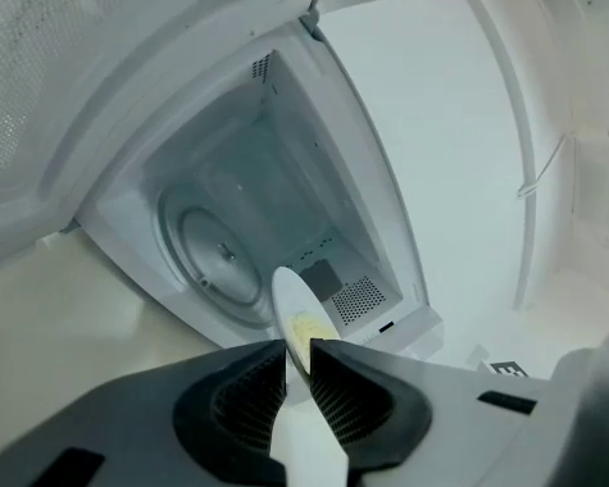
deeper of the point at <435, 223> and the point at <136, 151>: the point at <435, 223>
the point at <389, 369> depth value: 7 centimetres
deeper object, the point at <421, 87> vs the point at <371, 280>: the point at <421, 87>
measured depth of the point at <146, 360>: 13 centimetres
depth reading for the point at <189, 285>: 17 centimetres
